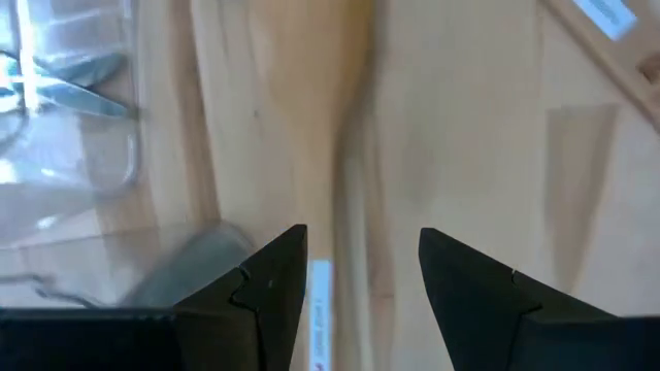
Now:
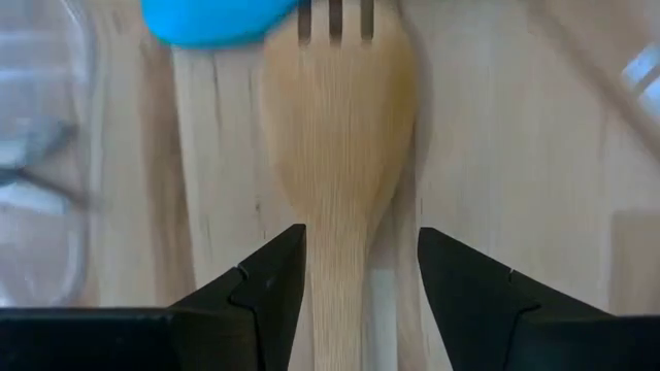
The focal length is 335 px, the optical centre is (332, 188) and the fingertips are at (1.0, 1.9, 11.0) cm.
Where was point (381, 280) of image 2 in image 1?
[350, 167]
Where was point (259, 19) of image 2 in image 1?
out of view
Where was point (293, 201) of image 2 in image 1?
[282, 112]
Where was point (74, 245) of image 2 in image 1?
[131, 147]
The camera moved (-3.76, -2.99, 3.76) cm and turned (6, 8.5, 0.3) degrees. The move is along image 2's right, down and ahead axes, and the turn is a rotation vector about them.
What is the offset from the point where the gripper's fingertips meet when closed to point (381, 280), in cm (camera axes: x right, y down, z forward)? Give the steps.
In image 1: (350, 167)
Lens distortion: small
Corrected for the turn = (350, 167) rotated by (-6, -8.5, -0.3) degrees = (300, 202)
Disparity in x = 300 - 381 = -81 px
Pixels from centre = 300 - 332 = -32 px
Depth = (focal length * move right - pixels from centre * move ahead) / disparity = (335 * (-3.76) - (-32) * 3.76) / (-81) = (-1259.6 - (-120.32)) / (-81) = -1139.28 / (-81) = 14.1 cm
Right of the camera = (x - centre x) * depth / focal length = (381 - 332) * 14.1 / 335 = 2.1 cm
Down from the camera = (y - centre y) * depth / focal length = (280 - 188) * 14.1 / 335 = 3.9 cm
Offset = (right, down, depth) - fingertips = (2.1, 3.9, 14.1) - (1.0, 1.9, 11.0) = (1.1, 2.0, 3.1) cm
Between the fingers? no
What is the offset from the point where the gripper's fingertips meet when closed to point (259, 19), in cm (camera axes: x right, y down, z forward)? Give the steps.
In image 1: out of view, so can't triangulate
Depth by eye ≈ 13.1 cm
Right of the camera = (x - centre x) * depth / focal length = (259 - 332) * 13.1 / 335 = -2.9 cm
Down from the camera = (y - centre y) * depth / focal length = (19 - 188) * 13.1 / 335 = -6.6 cm
Offset = (right, down, depth) - fingertips = (-2.9, -6.6, 13.1) - (1.0, 1.9, 11.0) = (-3.9, -8.5, 2.1) cm
Between the fingers? no
